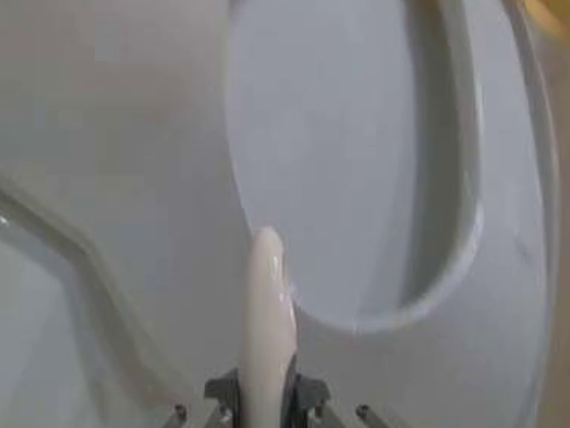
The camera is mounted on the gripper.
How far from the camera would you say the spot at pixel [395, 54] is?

approximately 42.9 cm

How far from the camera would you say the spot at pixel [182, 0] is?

approximately 24.9 cm

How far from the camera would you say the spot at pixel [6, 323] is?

approximately 21.7 cm

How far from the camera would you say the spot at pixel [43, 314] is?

approximately 22.5 cm

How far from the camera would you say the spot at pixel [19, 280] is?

approximately 22.0 cm

